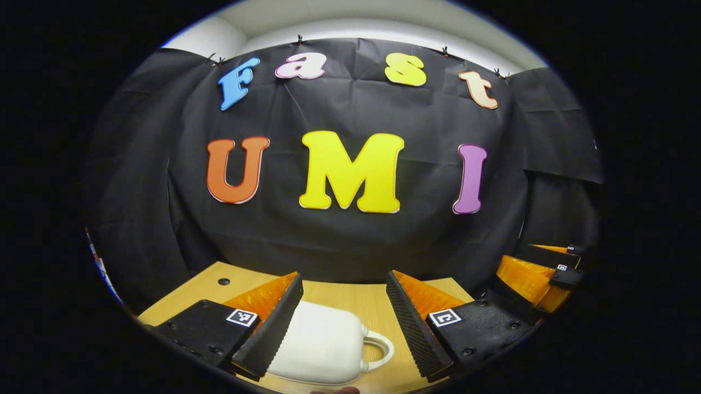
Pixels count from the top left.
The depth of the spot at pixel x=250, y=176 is 55.6 centimeters.
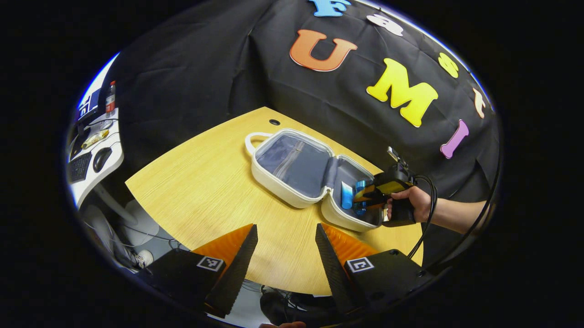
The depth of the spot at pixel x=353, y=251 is 8.5 centimeters.
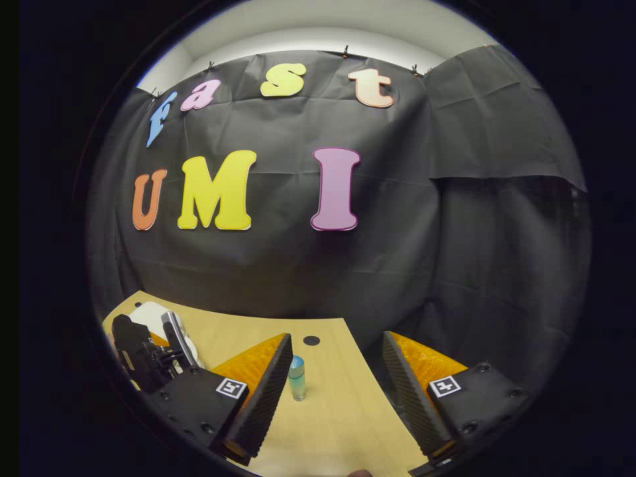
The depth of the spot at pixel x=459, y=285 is 74.9 centimeters.
